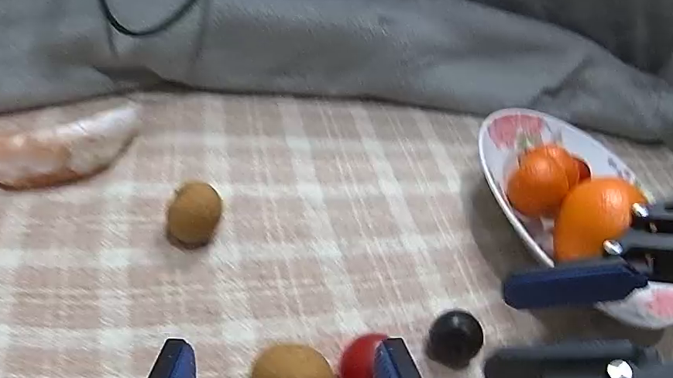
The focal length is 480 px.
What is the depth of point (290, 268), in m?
0.213
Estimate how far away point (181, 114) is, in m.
0.267
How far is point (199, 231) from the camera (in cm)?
20.3
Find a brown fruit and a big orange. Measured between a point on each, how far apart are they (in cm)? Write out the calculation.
Brown fruit: at (193, 214), depth ≈ 20.0 cm
Big orange: at (593, 214), depth ≈ 20.3 cm
Gap in the image plane ≈ 19.3 cm
Depth gap = 20.3 − 20.0 = 0.3 cm
Distance = √(gap in the image plane² + depth gap²) = √(19.3² + 0.3²) = 19.3 cm
